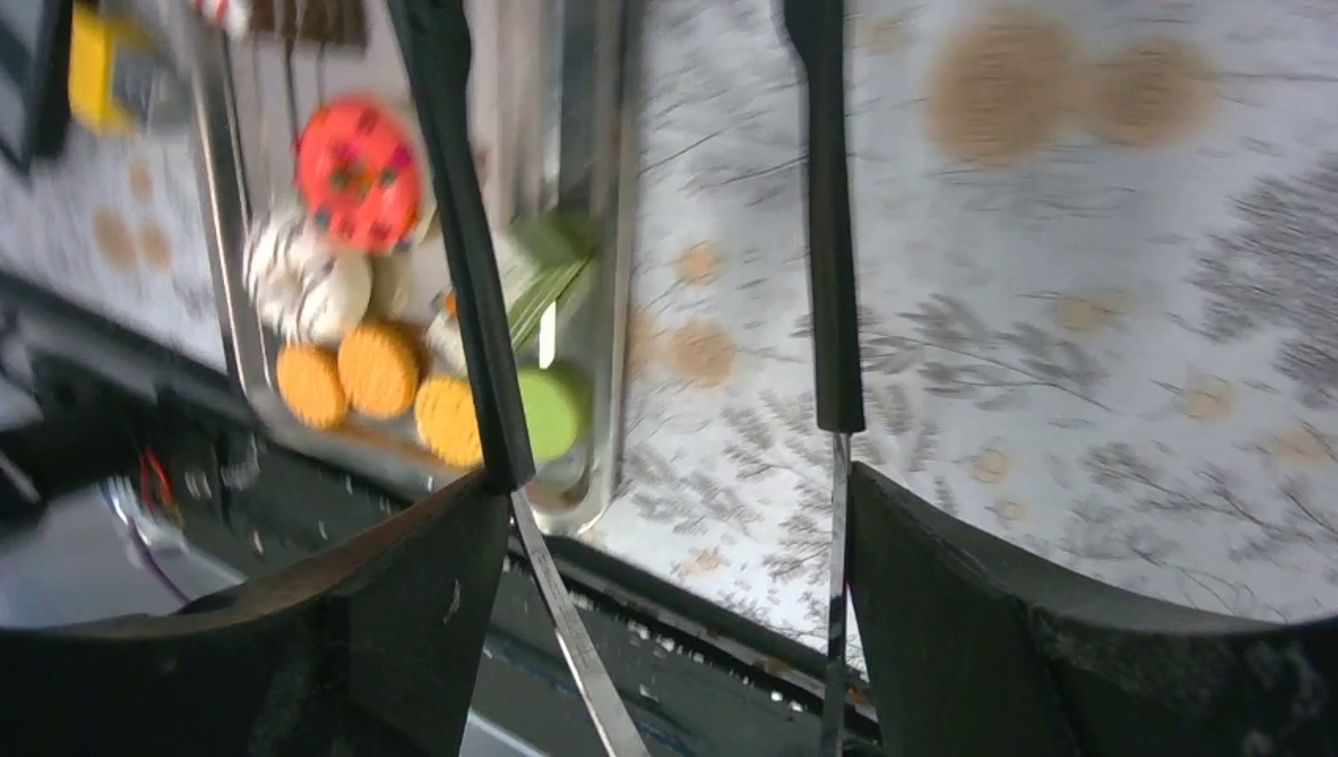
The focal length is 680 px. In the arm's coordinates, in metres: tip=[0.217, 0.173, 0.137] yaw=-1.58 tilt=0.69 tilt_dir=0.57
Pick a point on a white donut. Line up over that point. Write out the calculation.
White donut: at (308, 284)
Where the gripper would land: (816, 336)
Gap right in the picture: about -0.234 m
Gap up in the picture: about 0.011 m
Picture right, in the arm's axes = (cos(yaw), sin(yaw)) = (cos(-1.58), sin(-1.58)) = (-0.009, -1.000)
Picture up, in the arm's axes = (-sin(yaw), cos(yaw)) = (1.000, -0.009)
Move = gap right * picture right + gap up * picture up = -0.234 * (-0.009, -1.000) + 0.011 * (1.000, -0.009) = (0.013, 0.234) m
New position = tip + move = (0.217, 0.173) + (0.013, 0.234) = (0.230, 0.407) m
Length of the move = sqrt(0.013^2 + 0.234^2) = 0.234 m
Lined up before the move (within 0.02 m)? 0.234 >= 0.02, so no
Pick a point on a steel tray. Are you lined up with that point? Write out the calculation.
Steel tray: at (554, 82)
Where the gripper would land: (816, 336)
Gap right in the picture: about -0.111 m
Gap up in the picture: about 0.096 m
Picture right, in the arm's axes = (cos(yaw), sin(yaw)) = (cos(-1.58), sin(-1.58)) = (-0.009, -1.000)
Picture up, in the arm's axes = (-sin(yaw), cos(yaw)) = (1.000, -0.009)
Move = gap right * picture right + gap up * picture up = -0.111 * (-0.009, -1.000) + 0.096 * (1.000, -0.009) = (0.097, 0.110) m
New position = tip + move = (0.217, 0.173) + (0.097, 0.110) = (0.314, 0.283) m
Length of the move = sqrt(0.097^2 + 0.110^2) = 0.147 m
Lined up (within 0.02 m)? 0.147 >= 0.02, so no
